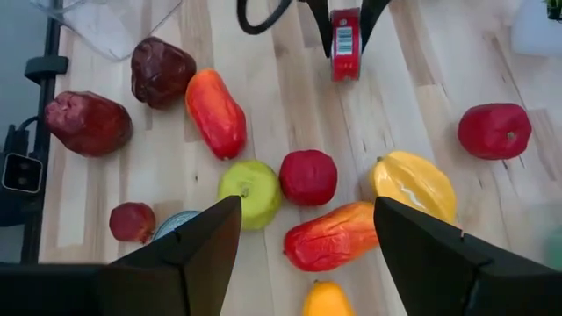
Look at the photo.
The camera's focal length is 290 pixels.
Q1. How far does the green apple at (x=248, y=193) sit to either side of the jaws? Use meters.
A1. Around 0.044 m to the left.

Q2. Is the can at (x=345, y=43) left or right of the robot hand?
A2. Looks like right.

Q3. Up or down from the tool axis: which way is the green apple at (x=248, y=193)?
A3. To aim directly at the green apple at (x=248, y=193), the end effector must shift, in its own frame, down.

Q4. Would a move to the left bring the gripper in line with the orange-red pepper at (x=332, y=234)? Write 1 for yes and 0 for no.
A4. 0

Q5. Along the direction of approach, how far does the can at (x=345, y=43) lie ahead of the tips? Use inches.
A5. Still 9.4 in.

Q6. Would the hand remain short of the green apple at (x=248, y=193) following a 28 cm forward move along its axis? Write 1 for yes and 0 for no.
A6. 0

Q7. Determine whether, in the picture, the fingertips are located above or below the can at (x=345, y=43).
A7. The fingertips appear below the can at (x=345, y=43) in the picture.

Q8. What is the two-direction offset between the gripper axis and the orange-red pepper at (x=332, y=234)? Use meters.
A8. Move 0.039 m to the right and 0.112 m down.

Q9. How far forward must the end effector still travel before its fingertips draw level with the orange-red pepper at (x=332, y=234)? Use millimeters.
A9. That'd be 141 mm.

